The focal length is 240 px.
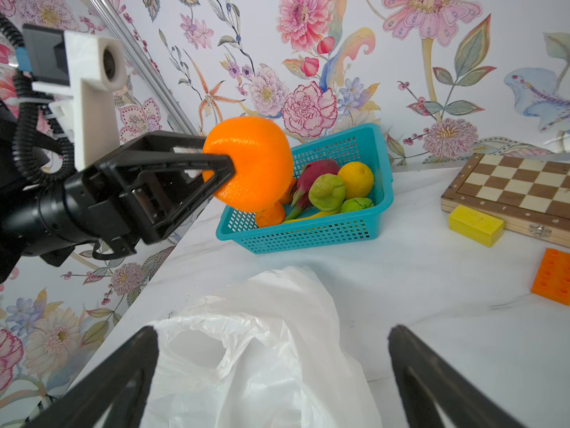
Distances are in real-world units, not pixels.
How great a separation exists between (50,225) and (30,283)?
0.546 metres

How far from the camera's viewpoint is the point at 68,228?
181mm

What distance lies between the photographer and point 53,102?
152 mm

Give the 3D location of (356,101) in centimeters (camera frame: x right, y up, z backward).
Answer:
(15.8, 23.8, -54.0)

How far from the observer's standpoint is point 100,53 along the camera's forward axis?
0.148 m

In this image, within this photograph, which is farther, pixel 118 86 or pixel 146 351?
pixel 118 86

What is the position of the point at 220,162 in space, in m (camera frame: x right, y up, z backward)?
(-0.049, 0.036, -0.174)

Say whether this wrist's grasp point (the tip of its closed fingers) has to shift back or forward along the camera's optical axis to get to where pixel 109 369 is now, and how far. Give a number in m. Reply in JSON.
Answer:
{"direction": "back", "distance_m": 0.027}

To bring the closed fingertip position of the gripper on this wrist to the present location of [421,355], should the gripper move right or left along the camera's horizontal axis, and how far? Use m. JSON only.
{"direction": "right", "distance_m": 0.050}

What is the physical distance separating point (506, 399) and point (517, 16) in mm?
474

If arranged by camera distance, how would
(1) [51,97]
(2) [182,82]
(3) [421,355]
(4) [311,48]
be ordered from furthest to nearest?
(2) [182,82] > (4) [311,48] > (1) [51,97] > (3) [421,355]

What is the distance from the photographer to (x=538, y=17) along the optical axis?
355mm

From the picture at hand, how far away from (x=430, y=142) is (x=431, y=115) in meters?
0.059

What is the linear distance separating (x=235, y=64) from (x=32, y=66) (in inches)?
20.75

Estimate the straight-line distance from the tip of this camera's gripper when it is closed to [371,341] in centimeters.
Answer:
31.6

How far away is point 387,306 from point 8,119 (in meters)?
0.467

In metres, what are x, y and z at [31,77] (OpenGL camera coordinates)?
(-0.165, 0.083, -0.141)

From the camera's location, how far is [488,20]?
1.231 ft

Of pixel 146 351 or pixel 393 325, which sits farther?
pixel 393 325

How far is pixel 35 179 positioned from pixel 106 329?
0.658 m

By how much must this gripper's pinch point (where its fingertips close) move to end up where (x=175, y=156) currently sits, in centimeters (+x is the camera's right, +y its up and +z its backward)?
(-7.2, 8.5, -6.8)

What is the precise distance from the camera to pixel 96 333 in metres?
0.636

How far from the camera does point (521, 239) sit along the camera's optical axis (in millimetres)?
365

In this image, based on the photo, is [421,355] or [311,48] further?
[311,48]

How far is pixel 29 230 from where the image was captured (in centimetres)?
18.1

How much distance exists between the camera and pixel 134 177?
159 mm

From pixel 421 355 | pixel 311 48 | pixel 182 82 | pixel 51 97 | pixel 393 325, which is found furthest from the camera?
pixel 182 82
